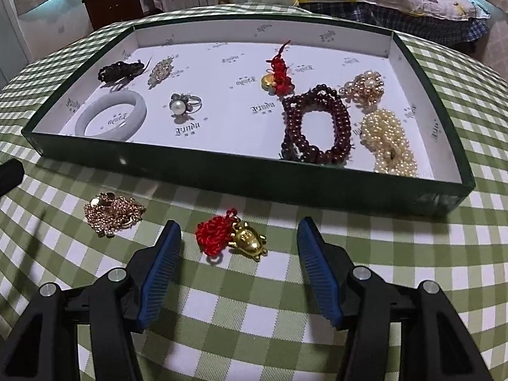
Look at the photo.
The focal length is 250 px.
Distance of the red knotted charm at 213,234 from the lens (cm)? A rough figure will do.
12
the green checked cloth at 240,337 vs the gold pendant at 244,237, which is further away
gold pendant
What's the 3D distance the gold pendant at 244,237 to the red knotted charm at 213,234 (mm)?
16
